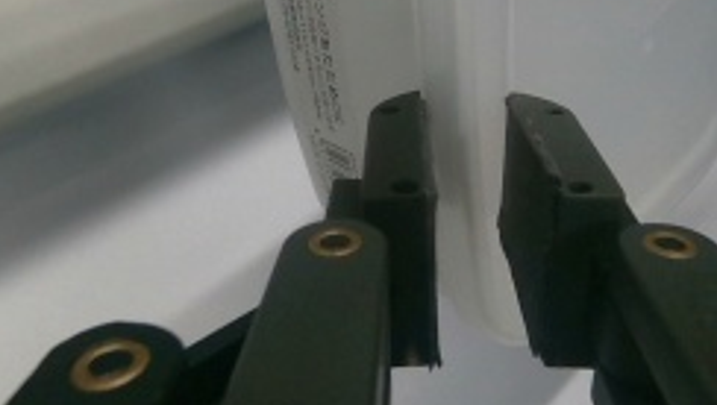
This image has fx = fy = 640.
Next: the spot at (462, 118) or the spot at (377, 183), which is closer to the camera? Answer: spot at (377, 183)
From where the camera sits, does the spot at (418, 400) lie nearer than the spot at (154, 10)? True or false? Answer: true
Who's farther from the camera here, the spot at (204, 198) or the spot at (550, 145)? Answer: spot at (204, 198)
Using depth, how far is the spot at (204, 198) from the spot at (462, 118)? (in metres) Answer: 0.125
